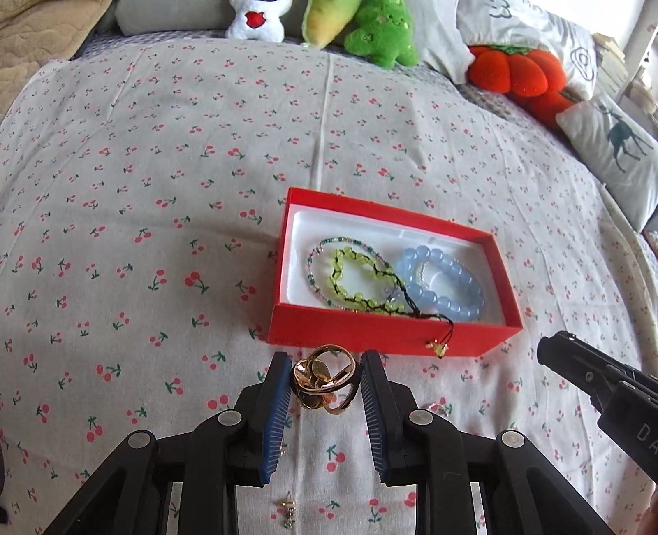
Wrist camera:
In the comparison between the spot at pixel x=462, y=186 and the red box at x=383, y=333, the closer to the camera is the red box at x=383, y=333.
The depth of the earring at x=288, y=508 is 14.1 cm.
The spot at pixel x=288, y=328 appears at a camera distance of 17.7 cm.
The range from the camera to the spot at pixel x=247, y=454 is 6.7 cm.
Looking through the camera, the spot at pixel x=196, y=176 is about 25.5 cm away.
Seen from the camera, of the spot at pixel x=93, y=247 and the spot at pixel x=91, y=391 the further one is the spot at pixel x=93, y=247.
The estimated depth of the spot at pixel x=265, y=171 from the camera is 27.4 cm.
